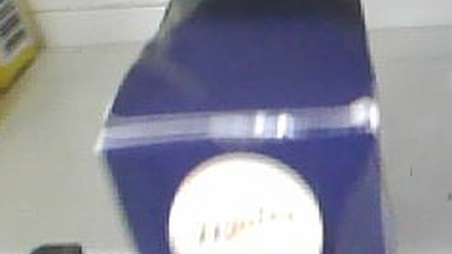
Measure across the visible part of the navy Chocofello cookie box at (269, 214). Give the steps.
True size ≈ 3.9 cm
Opposite edges: (132, 233), (382, 199)
Size in pixels = √((382 - 132)² + (233 - 199)²) = 252 px
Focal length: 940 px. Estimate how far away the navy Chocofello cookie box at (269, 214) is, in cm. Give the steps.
Depth = focal length · true size / size in pixels = 940 · 3.9 / 252 = 14.5 cm
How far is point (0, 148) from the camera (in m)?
0.392
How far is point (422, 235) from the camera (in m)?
0.302
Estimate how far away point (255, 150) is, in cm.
13.5
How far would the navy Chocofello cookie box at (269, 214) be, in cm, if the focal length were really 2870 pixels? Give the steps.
Depth = focal length · true size / size in pixels = 2870 · 3.9 / 252 = 44.4 cm
